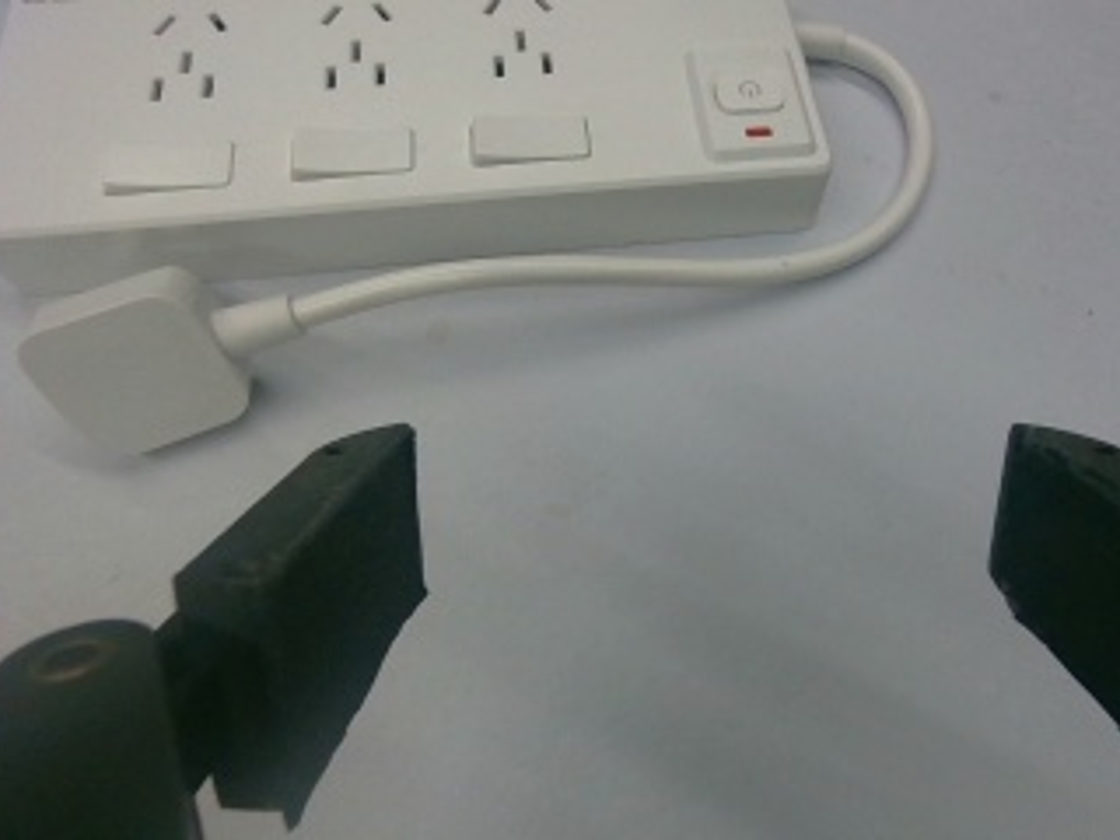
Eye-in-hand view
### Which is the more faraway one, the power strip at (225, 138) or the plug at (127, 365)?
power strip

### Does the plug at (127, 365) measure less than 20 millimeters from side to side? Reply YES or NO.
NO

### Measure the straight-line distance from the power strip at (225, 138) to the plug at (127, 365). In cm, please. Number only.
7

